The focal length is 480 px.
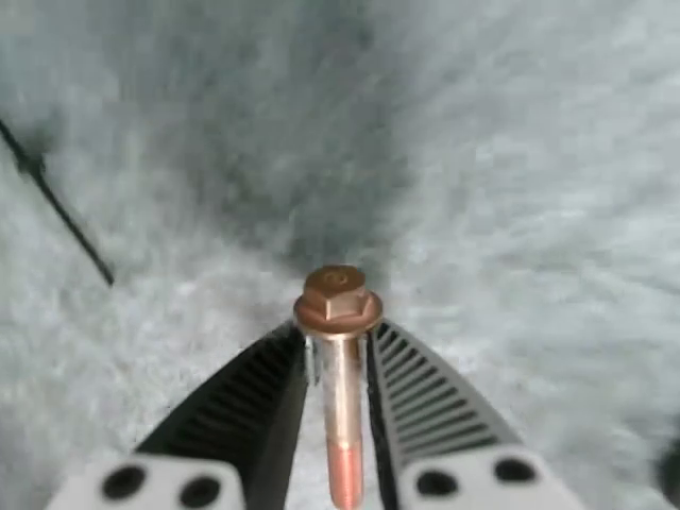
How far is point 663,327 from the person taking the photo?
0.14 m

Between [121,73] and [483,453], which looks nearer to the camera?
[483,453]

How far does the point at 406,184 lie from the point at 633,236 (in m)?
0.06

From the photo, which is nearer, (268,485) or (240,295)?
(268,485)

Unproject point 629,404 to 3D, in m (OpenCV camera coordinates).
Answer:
(0.087, 0.045, 0.144)

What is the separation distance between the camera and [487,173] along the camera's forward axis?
0.385 feet

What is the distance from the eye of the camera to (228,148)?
112 mm

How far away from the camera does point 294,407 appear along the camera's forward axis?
110 millimetres

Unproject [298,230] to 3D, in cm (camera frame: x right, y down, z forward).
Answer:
(-1.0, -0.6, 11.9)

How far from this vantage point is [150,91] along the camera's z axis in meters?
0.11

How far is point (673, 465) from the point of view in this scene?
153mm

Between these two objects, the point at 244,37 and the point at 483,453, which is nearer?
the point at 483,453

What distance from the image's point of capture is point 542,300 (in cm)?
13.0

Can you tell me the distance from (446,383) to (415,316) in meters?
0.03

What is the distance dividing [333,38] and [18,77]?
2.71 inches

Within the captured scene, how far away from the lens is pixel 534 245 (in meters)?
0.12

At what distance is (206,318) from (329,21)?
0.08 m

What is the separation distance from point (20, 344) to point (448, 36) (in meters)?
0.13

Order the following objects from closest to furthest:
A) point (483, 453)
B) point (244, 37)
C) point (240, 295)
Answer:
1. point (483, 453)
2. point (244, 37)
3. point (240, 295)

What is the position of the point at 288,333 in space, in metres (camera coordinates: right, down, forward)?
(-0.012, 0.019, 0.116)

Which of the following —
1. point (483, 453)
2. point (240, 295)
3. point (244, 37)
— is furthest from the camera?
point (240, 295)

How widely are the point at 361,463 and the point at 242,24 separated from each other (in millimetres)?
112

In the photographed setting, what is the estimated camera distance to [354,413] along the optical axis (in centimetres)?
11.9
